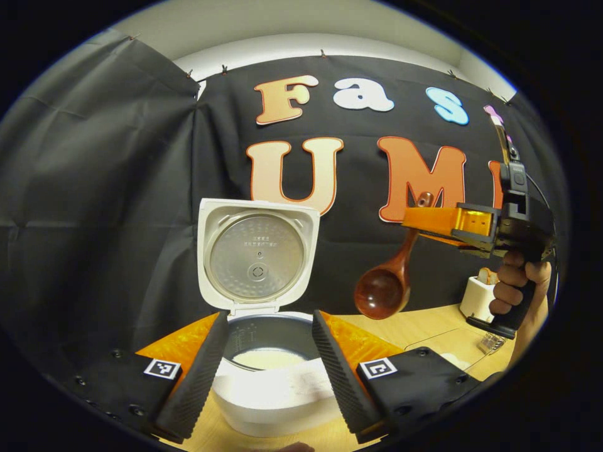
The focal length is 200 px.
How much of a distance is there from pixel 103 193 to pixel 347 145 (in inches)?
30.77

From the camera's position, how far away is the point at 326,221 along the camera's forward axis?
62.7cm

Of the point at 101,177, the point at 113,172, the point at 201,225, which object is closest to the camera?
the point at 201,225

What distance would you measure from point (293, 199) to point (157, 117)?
0.678 meters

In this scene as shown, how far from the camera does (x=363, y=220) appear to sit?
2.002 ft

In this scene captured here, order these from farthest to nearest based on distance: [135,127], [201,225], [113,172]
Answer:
[135,127] → [113,172] → [201,225]

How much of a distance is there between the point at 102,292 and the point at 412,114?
125.1cm

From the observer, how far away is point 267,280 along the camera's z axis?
404 millimetres

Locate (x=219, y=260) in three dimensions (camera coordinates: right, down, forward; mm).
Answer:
(-151, 73, 346)

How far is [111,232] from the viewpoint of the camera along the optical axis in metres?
0.397

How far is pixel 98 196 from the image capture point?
344mm

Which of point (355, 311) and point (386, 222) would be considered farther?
point (355, 311)

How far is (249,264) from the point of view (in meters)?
0.377

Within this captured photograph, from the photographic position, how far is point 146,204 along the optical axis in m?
0.531

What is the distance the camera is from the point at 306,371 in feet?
0.560

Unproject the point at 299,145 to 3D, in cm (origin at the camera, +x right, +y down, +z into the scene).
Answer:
(0.3, -31.0, 63.9)

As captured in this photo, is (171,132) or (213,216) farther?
(171,132)

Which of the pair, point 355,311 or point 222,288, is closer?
point 222,288

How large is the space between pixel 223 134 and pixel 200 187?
0.931ft

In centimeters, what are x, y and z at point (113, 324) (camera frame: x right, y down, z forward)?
(-55.9, 35.4, 33.4)

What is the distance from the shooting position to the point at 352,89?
0.621m

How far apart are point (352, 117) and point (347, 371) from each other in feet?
2.496

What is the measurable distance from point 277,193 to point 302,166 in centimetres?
13.2
